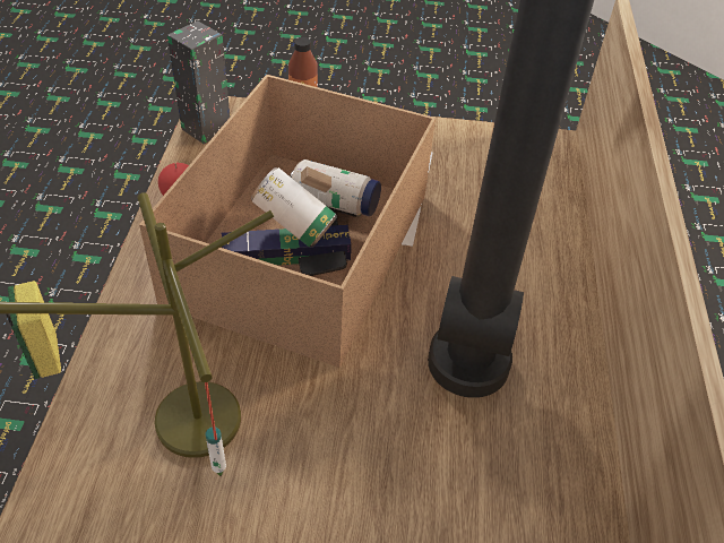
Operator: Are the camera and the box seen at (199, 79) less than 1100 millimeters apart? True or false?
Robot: False.
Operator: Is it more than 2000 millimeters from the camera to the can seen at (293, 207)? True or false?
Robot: False.
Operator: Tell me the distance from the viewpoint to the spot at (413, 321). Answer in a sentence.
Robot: The depth at the spot at (413, 321) is 1188 millimeters.
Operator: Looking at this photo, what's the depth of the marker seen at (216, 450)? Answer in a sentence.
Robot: The marker seen at (216, 450) is at a depth of 806 millimeters.
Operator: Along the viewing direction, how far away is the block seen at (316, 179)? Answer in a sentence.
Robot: The distance from the camera to the block seen at (316, 179) is 1188 millimeters.
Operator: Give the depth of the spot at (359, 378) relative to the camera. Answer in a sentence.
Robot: Looking through the camera, the spot at (359, 378) is about 1112 millimeters away.
